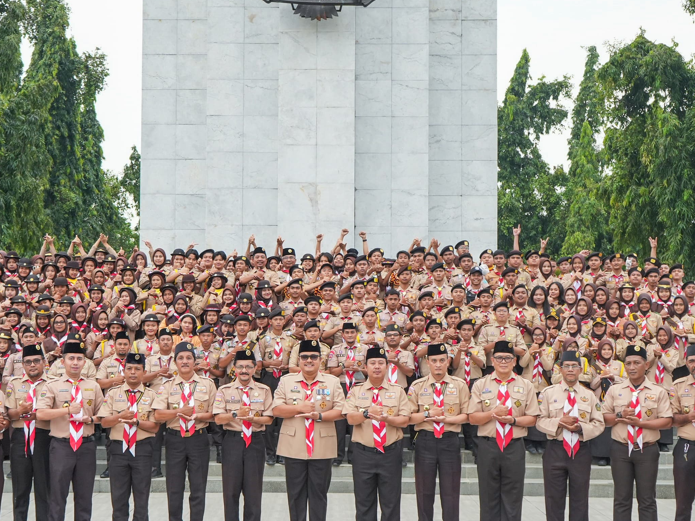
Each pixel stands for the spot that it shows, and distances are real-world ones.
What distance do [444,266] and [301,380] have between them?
20.1 feet

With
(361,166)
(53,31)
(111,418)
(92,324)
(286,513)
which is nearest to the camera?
(111,418)

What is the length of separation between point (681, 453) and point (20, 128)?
2014 cm

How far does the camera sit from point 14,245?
95.9 ft

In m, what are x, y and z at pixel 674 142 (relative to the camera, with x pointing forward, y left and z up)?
(27.69, -8.71, 3.12)

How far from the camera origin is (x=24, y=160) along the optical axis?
25835 millimetres

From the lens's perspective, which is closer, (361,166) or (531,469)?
(531,469)

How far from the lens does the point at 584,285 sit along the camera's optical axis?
1535 cm

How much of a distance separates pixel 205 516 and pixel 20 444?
2.60 m

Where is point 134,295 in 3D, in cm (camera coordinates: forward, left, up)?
(1447, 304, -51)

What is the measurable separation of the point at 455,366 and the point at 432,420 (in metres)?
3.32

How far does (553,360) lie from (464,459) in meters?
1.84

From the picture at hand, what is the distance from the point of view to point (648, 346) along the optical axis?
13483 mm

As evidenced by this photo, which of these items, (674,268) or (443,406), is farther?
(674,268)

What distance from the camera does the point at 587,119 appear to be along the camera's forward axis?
45090mm

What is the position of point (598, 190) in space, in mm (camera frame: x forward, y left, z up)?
(30282, -7334, 2048)

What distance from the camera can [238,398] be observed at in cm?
997

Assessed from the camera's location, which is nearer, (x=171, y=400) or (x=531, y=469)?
(x=171, y=400)

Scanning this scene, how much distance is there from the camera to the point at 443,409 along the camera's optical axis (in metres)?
9.98

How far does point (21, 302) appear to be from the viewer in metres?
13.7

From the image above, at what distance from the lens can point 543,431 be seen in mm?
9933

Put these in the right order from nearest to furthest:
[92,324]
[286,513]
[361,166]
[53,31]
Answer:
[286,513]
[92,324]
[361,166]
[53,31]

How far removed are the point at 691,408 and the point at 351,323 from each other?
15.8 feet
